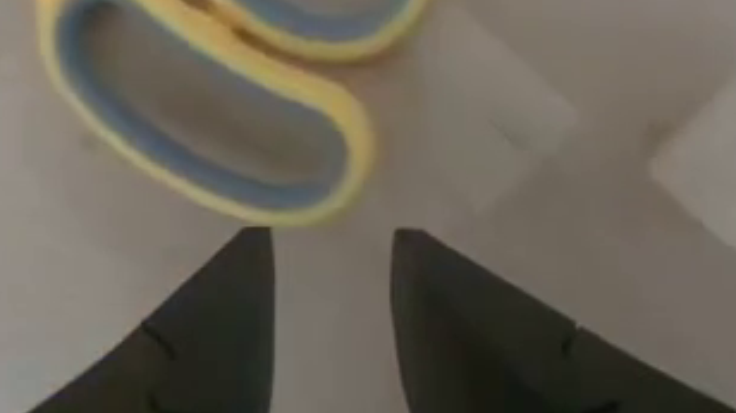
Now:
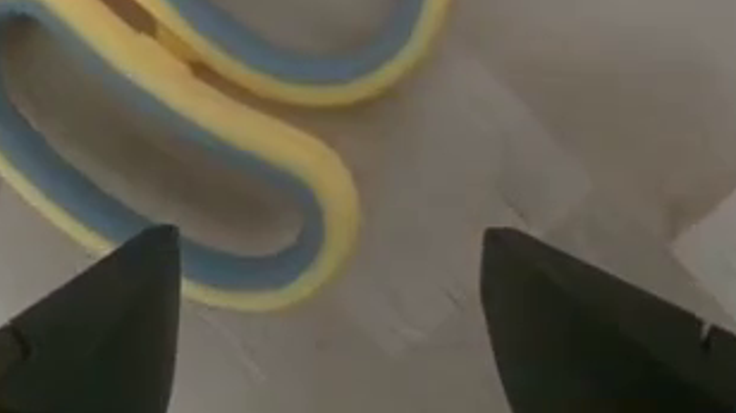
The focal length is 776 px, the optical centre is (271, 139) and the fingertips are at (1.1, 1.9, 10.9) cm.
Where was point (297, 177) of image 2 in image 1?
[325, 117]
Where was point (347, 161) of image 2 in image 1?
[364, 103]
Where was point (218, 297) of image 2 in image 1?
[263, 215]
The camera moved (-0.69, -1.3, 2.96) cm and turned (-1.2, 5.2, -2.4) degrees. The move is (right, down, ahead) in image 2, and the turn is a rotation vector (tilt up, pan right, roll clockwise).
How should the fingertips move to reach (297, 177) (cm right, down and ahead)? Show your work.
Same point in image 1: (325, 117)
Lens distortion: small
With the camera's turn undone = (325, 117) rotated by (1.2, -5.2, 2.4) degrees = (256, 102)
Shift in y = 102 − 177 = -75 px
Pixels from centre = 102 − 139 = -37 px
Depth = (focal length × move down − pixels from centre × move ahead) / shift = (776 × (-1.3) − (-37) × 2.96) / (-75) = (-1008.8 − (-109.52)) / (-75) = -899.28 / (-75) = 12.0 cm
Right of the camera = (x − centre x) × depth / focal length = (297 − 271) × 12.0 / 776 = 0.4 cm
Down from the camera = (y − centre y) × depth / focal length = (177 − 139) × 12.0 / 776 = 0.6 cm
Offset = (right, down, depth) − fingertips = (0.4, 0.6, 12.0) − (1.1, 1.9, 10.9) = (-0.7, -1.3, 1.1) cm
Would closing now pinch that exact spot? maybe
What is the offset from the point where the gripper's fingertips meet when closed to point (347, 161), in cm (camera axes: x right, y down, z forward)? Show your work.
Same point in image 1: (364, 103)
Lens distortion: small
With the camera's turn undone = (364, 103) rotated by (1.2, -5.2, 2.4) degrees = (295, 89)
Shift in y = 89 − 161 = -72 px
Pixels from centre = 89 − 139 = -50 px
Depth = (focal length × move down − pixels from centre × move ahead) / shift = (776 × (-1.3) − (-50) × 2.96) / (-72) = (-1008.8 − (-148)) / (-72) = -860.8 / (-72) = 12.0 cm
Right of the camera = (x − centre x) × depth / focal length = (347 − 271) × 12.0 / 776 = 1.2 cm
Down from the camera = (y − centre y) × depth / focal length = (161 − 139) × 12.0 / 776 = 0.3 cm
Offset = (right, down, depth) − fingertips = (1.2, 0.3, 12.0) − (1.1, 1.9, 10.9) = (0.1, -1.6, 1.1) cm
Would closing now pinch that exact spot? no
